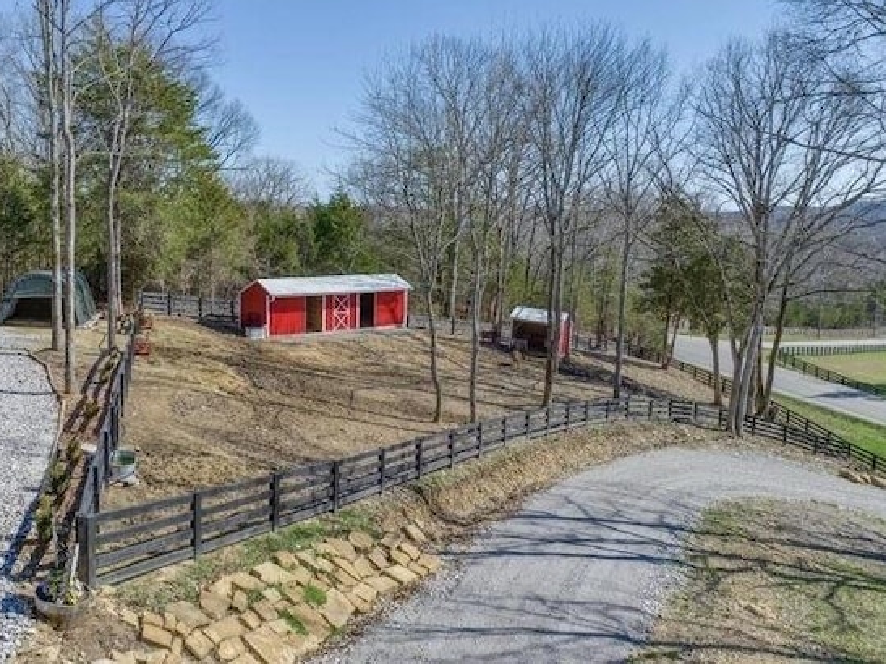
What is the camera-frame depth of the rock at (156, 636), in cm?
677.0
